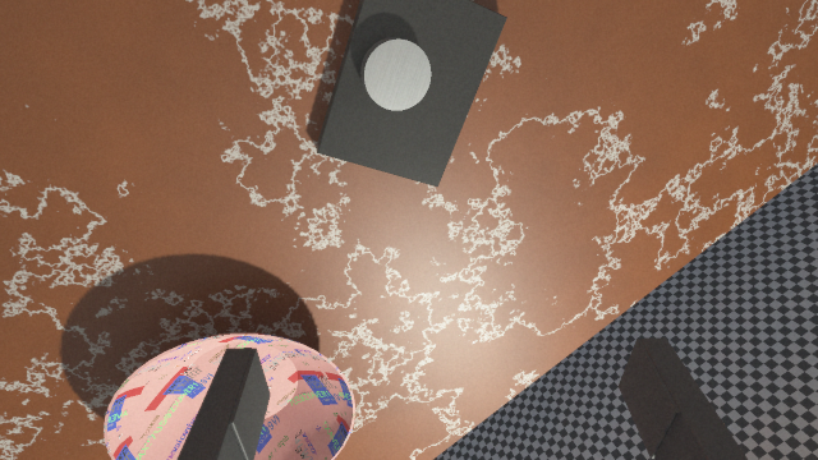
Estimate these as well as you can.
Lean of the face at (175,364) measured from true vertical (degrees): 46
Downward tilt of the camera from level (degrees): 60
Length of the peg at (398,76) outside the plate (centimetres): 1.3
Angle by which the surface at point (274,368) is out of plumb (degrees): 90
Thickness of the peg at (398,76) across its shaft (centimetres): 4.0
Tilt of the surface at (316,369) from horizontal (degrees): 46
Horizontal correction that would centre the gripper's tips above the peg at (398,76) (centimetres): 5.6
